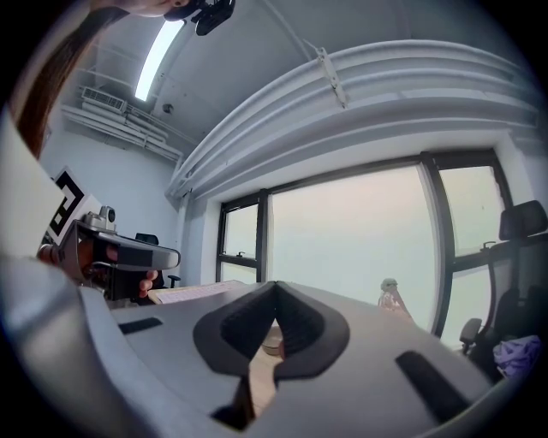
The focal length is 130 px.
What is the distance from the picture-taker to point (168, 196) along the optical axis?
207.5cm

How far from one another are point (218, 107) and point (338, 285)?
2963mm

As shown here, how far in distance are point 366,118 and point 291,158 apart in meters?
0.709

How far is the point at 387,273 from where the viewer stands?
0.772 m

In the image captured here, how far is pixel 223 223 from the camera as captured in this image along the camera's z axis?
2.003 m

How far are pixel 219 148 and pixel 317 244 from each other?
140.5 centimetres

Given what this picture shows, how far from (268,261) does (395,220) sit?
129.6cm

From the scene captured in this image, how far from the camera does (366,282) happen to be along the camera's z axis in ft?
2.790

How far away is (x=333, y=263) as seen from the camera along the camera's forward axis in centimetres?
103.8

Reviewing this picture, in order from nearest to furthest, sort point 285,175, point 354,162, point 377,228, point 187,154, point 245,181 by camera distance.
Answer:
point 377,228
point 354,162
point 285,175
point 245,181
point 187,154

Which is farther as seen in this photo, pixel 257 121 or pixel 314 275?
pixel 314 275

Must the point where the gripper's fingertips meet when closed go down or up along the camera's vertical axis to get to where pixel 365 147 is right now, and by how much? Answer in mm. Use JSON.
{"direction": "up", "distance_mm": 569}

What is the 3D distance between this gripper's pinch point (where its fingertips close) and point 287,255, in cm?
126.6

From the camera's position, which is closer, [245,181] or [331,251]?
[331,251]

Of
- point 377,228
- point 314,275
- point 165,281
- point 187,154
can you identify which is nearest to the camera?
point 377,228

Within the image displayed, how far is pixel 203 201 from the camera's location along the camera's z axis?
200.7 centimetres

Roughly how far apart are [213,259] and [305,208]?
1578 mm

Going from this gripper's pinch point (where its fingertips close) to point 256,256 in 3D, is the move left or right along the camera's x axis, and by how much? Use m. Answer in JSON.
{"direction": "left", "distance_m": 0.232}

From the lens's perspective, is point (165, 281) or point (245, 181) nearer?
point (245, 181)

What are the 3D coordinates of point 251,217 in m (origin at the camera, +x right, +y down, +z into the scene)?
(-0.350, -0.002, 1.703)

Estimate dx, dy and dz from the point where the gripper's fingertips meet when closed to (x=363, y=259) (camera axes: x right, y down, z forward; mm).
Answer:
(700, 284, 797)

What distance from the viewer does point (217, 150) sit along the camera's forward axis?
125.7cm

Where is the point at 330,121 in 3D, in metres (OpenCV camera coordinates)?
(0.427, -0.770, 0.850)

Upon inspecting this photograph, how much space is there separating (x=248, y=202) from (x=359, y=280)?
5.013ft

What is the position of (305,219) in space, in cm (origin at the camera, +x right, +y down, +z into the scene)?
(28.0, 1.6, 128.5)

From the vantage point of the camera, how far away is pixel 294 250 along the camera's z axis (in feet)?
4.232

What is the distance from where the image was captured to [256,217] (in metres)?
1.642
